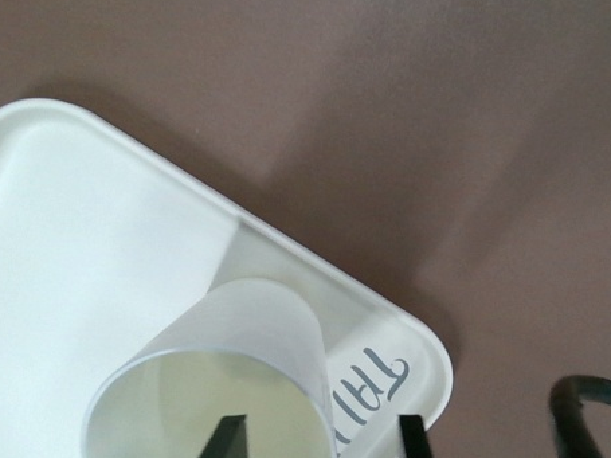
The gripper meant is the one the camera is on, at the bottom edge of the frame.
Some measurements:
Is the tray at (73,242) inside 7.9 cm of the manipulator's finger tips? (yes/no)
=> No
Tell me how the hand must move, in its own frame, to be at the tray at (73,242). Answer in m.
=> Left by 0.109 m / up by 0.056 m / forward by 0.066 m
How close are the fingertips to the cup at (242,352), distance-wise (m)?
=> 0.043 m
